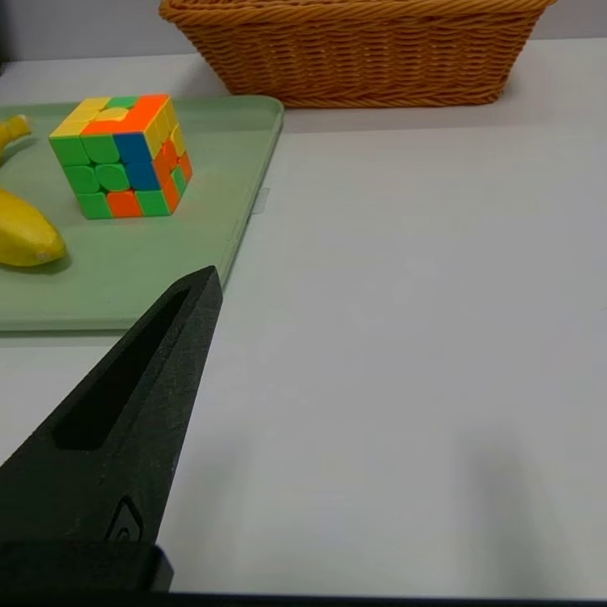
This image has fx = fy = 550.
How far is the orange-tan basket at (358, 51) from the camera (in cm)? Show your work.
Actual size ≈ 24.3 cm
Opposite edges: (201, 54), (519, 54)
Size in pixels = 519 - 201 = 318 px
Distance from the camera = focal length × actual size / size in pixels = 550 × 24.3 / 318 = 42.0 cm
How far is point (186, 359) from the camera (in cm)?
9.9
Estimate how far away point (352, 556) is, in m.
0.180
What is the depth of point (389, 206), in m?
0.339
